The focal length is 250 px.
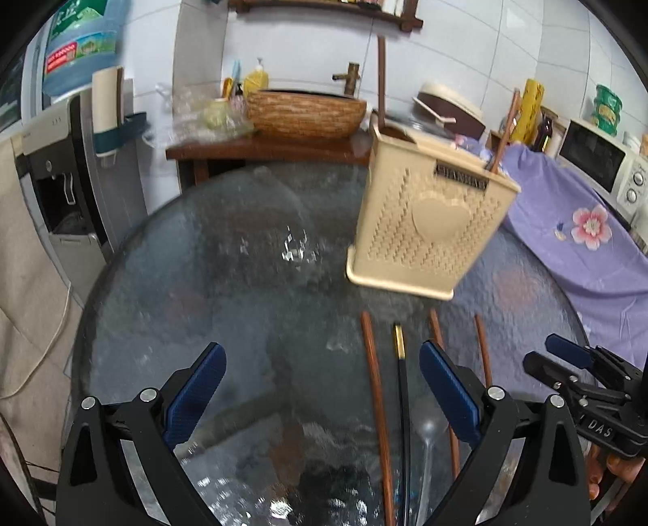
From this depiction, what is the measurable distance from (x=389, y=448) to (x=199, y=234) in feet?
1.04

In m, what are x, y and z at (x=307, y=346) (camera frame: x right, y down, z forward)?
(-0.014, 0.064, 0.208)

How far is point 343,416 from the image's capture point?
166 millimetres

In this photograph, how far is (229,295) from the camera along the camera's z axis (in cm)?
23.3

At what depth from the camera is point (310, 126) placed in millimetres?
586

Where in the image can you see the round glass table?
[227,251]

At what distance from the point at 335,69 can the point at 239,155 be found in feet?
1.97

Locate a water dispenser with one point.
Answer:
(73, 170)

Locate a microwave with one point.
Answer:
[599, 161]

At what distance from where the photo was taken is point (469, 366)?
0.21 m

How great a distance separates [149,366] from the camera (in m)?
0.16

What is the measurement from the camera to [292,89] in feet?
2.49

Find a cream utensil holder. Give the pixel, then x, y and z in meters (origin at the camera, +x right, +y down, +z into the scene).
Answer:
[429,214], at (0.092, -0.051, 0.199)

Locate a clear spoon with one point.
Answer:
(425, 441)

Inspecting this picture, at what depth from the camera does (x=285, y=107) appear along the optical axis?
1.758 ft

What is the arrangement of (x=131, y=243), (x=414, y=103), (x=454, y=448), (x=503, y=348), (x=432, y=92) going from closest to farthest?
(x=454, y=448) < (x=503, y=348) < (x=131, y=243) < (x=432, y=92) < (x=414, y=103)

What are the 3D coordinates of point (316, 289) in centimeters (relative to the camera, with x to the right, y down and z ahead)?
(-0.7, 1.7, 25.7)

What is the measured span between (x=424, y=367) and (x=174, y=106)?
2.703 ft

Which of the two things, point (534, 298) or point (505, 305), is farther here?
point (534, 298)

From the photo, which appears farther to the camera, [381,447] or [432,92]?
[432,92]

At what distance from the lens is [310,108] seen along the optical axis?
21.24 inches

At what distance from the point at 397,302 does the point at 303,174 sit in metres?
0.34

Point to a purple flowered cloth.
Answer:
(583,226)
